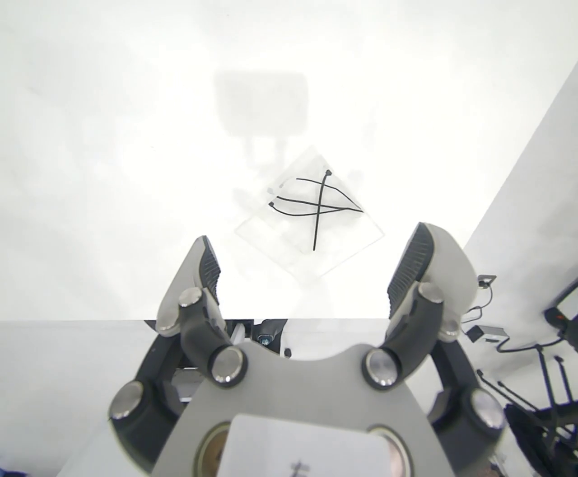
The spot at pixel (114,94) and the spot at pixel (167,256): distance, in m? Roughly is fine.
About 0.15 m
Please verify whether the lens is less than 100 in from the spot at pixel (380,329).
Yep
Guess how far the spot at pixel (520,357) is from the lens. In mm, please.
About 1844 mm
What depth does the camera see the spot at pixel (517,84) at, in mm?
About 157 mm
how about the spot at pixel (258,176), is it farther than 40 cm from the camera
Nope
